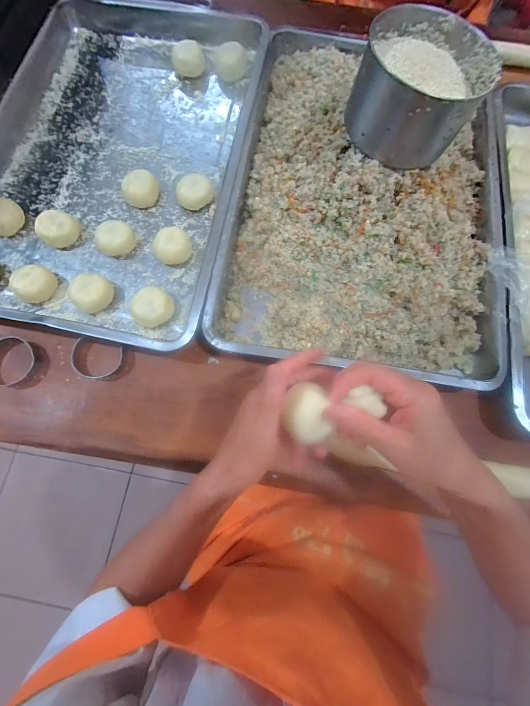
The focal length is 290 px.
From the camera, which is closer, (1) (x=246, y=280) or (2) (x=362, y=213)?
(2) (x=362, y=213)

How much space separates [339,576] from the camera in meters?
0.39

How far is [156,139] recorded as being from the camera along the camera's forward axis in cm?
50.5

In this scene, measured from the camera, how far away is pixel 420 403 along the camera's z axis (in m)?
0.19

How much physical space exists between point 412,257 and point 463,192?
155 millimetres

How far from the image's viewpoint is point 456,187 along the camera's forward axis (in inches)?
15.99

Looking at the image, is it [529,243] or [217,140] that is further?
[217,140]

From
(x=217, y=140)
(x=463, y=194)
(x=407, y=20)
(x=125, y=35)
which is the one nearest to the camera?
(x=407, y=20)

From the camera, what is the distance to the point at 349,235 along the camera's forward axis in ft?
1.17

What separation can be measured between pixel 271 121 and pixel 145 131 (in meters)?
0.23

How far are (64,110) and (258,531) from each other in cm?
79.4

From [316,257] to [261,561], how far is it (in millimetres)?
425

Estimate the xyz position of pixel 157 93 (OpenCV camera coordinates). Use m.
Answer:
(-0.195, -0.473, 0.521)

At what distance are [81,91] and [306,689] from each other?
0.86 meters

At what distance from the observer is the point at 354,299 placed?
0.36m

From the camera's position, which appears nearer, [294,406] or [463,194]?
[294,406]

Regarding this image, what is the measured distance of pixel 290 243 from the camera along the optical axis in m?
0.40

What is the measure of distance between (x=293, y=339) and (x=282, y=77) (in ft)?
1.61

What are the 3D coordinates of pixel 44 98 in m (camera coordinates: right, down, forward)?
(-0.399, -0.463, 0.520)

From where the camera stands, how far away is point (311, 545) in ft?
1.37

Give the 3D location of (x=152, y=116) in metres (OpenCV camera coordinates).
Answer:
(-0.201, -0.423, 0.513)

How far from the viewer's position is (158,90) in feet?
1.71

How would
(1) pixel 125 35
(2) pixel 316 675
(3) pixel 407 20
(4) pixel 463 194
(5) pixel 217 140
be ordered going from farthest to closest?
(1) pixel 125 35
(5) pixel 217 140
(4) pixel 463 194
(3) pixel 407 20
(2) pixel 316 675
